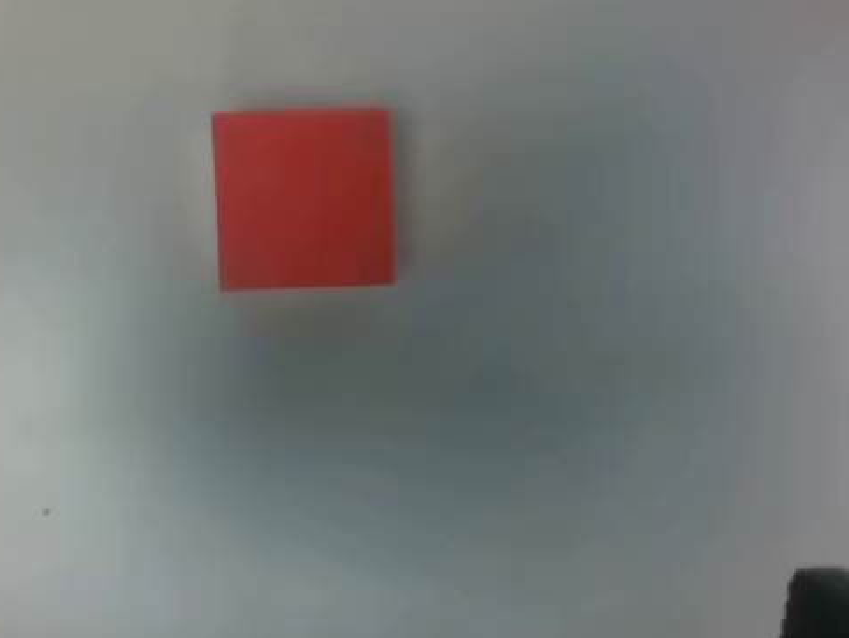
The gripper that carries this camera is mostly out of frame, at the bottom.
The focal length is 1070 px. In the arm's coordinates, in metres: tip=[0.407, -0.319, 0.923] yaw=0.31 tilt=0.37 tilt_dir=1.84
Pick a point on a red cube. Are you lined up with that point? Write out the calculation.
Red cube: pixel (303, 175)
Going straight down, the gripper lands at: (267, 463)
Gap right in the image ~ 0.007 m
Gap up in the image ~ 0.068 m
Image right, in the arm's axes = (cos(yaw), sin(yaw)) = (cos(0.31), sin(0.31)) = (0.952, 0.305)
Image up, in the arm's axes = (-sin(yaw), cos(yaw)) = (-0.305, 0.952)
Move = gap right * image right + gap up * image up = 0.007 * (0.952, 0.305) + 0.068 * (-0.305, 0.952) = (-0.014, 0.067) m
New position = tip + move = (0.407, -0.319) + (-0.014, 0.067) = (0.393, -0.252) m
Length of the move = sqrt((-0.014)**2 + 0.067**2) = 0.068 m
Lined up (within 0.02 m)? 0.068 >= 0.02, so no
